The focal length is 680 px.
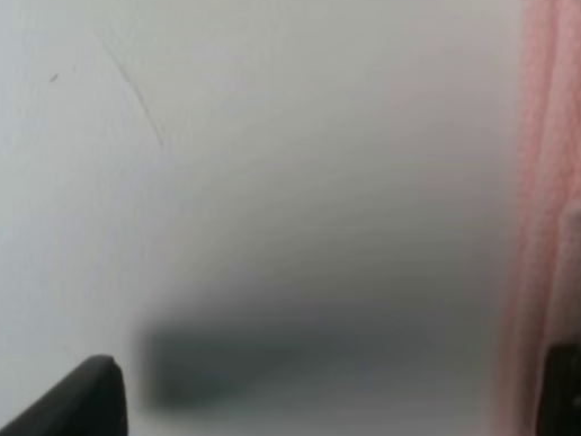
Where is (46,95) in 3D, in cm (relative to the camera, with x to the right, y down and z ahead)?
(-3.7, -1.8, 10.4)

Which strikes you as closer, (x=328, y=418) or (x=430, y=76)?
(x=430, y=76)

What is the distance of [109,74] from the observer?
10.2 cm

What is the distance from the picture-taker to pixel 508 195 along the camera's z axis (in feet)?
0.356

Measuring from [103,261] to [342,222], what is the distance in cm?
4.0

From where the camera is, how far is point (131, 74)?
10.2 cm

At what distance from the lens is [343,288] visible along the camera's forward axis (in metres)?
0.116

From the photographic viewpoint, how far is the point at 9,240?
4.45 inches

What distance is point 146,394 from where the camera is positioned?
12.5cm

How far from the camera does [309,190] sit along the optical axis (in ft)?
0.358

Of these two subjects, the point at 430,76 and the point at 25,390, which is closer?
the point at 430,76

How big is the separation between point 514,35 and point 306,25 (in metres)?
0.030

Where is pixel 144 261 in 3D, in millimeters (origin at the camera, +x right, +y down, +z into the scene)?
(-24, 7, 114)

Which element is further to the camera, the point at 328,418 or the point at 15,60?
the point at 328,418

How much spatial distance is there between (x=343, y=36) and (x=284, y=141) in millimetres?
18

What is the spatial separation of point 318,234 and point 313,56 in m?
0.029

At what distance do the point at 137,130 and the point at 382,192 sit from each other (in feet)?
0.129

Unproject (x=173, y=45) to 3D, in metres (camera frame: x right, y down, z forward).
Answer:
(-0.017, -0.025, 0.101)

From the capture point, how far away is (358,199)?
109 millimetres

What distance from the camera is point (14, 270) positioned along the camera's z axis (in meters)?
0.115

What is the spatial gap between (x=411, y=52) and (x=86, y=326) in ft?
0.231
